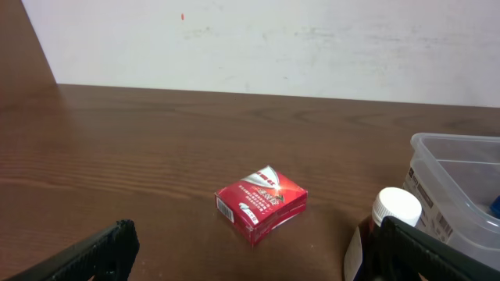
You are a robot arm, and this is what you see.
> How far sideways must you move the gripper to be aligned with the bottle located at x=396, y=203, in centimetres? Roughly is fine. Reply in plain English.
Looks like 11 centimetres to the right.
> How distant is the container located at x=466, y=168 from the gripper fingertips, in centimetres? Roughly is fine. Reply in plain English.
34 centimetres from the fingertips.
> How far does the small red box located at x=259, y=202 sit to either side of the jaws, in centimetres? Roughly is fine. Reply in plain English.
Maybe 1 centimetre to the right.
> How far should I advance the hand so its fingertips are level with the small red box located at x=259, y=202, in centimetres? Roughly is fine. Reply in plain English.
15 centimetres.
